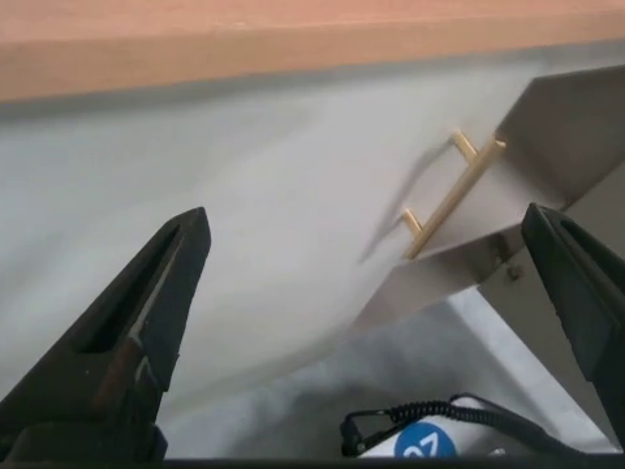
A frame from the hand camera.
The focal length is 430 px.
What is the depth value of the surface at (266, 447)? 0.727 m
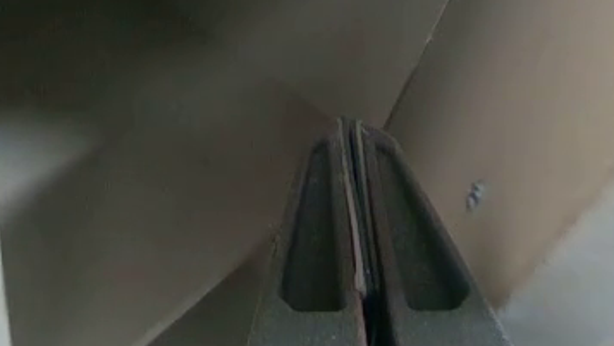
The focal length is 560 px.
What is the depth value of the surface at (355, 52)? 0.487 m
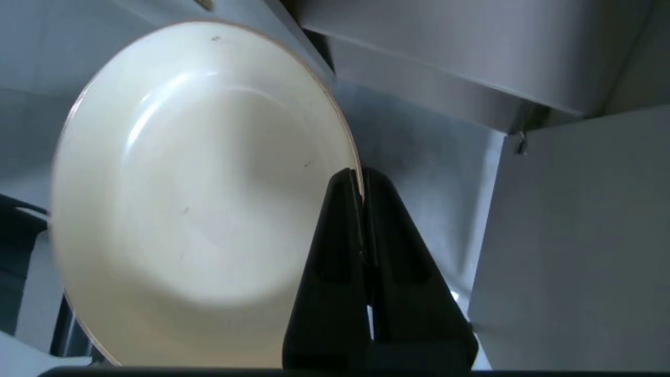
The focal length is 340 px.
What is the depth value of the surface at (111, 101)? 0.164 m
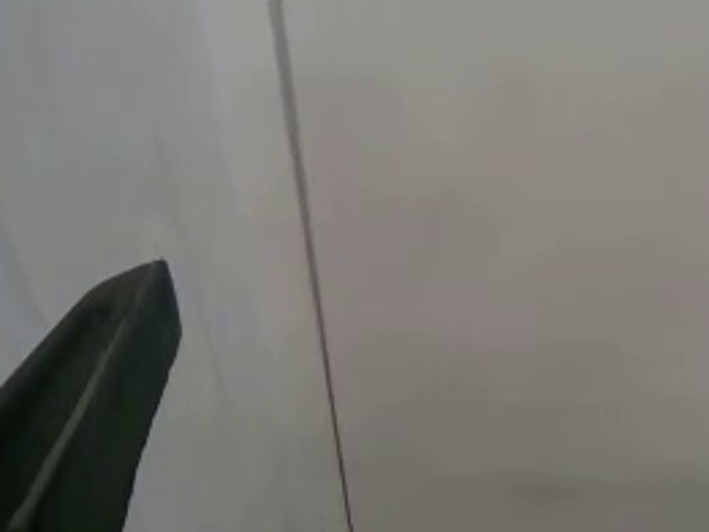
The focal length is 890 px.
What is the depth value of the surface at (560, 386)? 0.538 m
